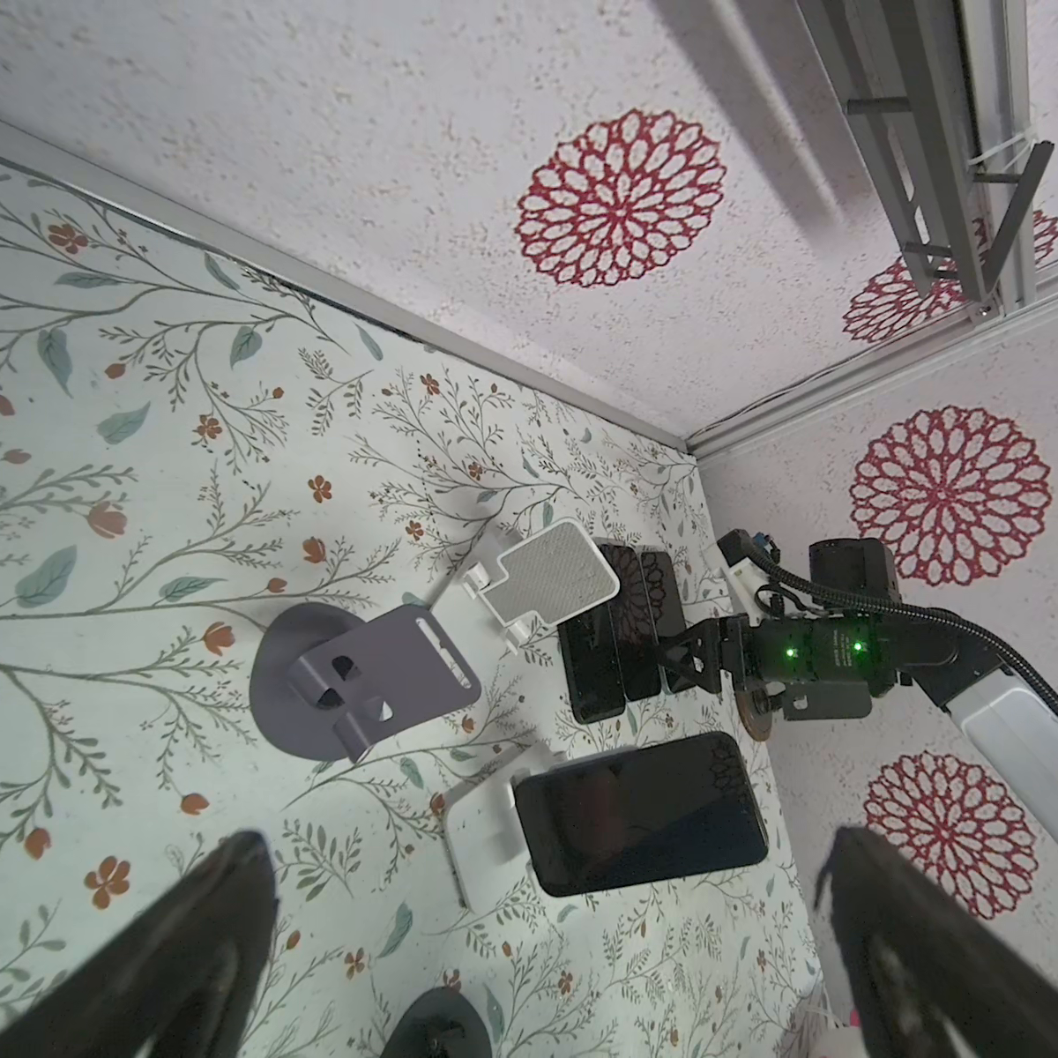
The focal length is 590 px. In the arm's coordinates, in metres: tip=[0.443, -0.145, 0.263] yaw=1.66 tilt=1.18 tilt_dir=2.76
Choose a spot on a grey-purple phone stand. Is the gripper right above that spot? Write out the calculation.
Grey-purple phone stand: at (347, 677)
Where the gripper would land: (90, 872)
Gap right in the picture ≈ 0.070 m
Gap up in the picture ≈ 0.081 m
Picture right, in the arm's axes = (cos(yaw), sin(yaw)) = (cos(1.66), sin(1.66)) = (-0.089, 0.996)
Picture up, in the arm's axes = (-sin(yaw), cos(yaw)) = (-0.996, -0.089)
Move = gap right * picture right + gap up * picture up = 0.070 * (-0.089, 0.996) + 0.081 * (-0.996, -0.089) = (-0.087, 0.063) m
New position = tip + move = (0.443, -0.145) + (-0.087, 0.063) = (0.356, -0.082) m
Length of the move = sqrt((-0.087)^2 + 0.063^2) = 0.107 m
Lined up (within 0.02 m)? 0.107 >= 0.02, so no
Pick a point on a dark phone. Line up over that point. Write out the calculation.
Dark phone: at (588, 633)
Where the gripper would land: (90, 872)
Gap right in the picture ≈ 0.324 m
Gap up in the picture ≈ 0.178 m
Picture right, in the arm's axes = (cos(yaw), sin(yaw)) = (cos(1.66), sin(1.66)) = (-0.089, 0.996)
Picture up, in the arm's axes = (-sin(yaw), cos(yaw)) = (-0.996, -0.089)
Move = gap right * picture right + gap up * picture up = 0.324 * (-0.089, 0.996) + 0.178 * (-0.996, -0.089) = (-0.206, 0.307) m
New position = tip + move = (0.443, -0.145) + (-0.206, 0.307) = (0.237, 0.162) m
Length of the move = sqrt((-0.206)^2 + 0.307^2) = 0.370 m
Already lined up (within 0.02 m)? 0.370 >= 0.02, so no
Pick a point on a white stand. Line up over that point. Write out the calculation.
White stand: at (482, 824)
Where the gripper would land: (90, 872)
Gap right in the picture ≈ 0.208 m
Gap up in the picture ≈ 0.026 m
Picture right, in the arm's axes = (cos(yaw), sin(yaw)) = (cos(1.66), sin(1.66)) = (-0.089, 0.996)
Picture up, in the arm's axes = (-sin(yaw), cos(yaw)) = (-0.996, -0.089)
Move = gap right * picture right + gap up * picture up = 0.208 * (-0.089, 0.996) + 0.026 * (-0.996, -0.089) = (-0.044, 0.205) m
New position = tip + move = (0.443, -0.145) + (-0.044, 0.205) = (0.399, 0.060) m
Length of the move = sqrt((-0.044)^2 + 0.205^2) = 0.210 m
Already lined up (within 0.02 m)? 0.210 >= 0.02, so no
